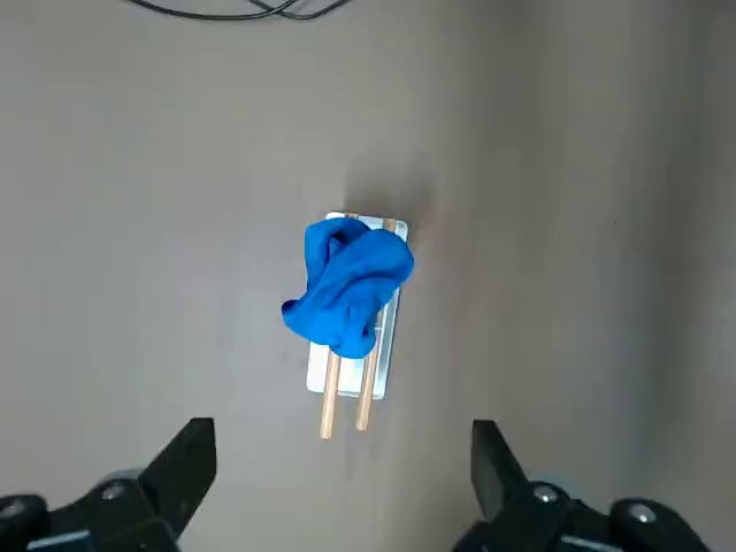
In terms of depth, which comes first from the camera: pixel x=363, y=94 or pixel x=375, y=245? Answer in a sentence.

It's pixel x=375, y=245.

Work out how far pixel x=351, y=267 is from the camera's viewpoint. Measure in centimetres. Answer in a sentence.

The depth is 41.6 centimetres.

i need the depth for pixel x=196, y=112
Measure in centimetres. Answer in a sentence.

That's 56.6 centimetres.

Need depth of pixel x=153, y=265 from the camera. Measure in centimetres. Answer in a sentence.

I'd estimate 58.9 centimetres.

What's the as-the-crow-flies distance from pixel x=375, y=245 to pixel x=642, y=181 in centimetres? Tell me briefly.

Looks like 38.9 centimetres.

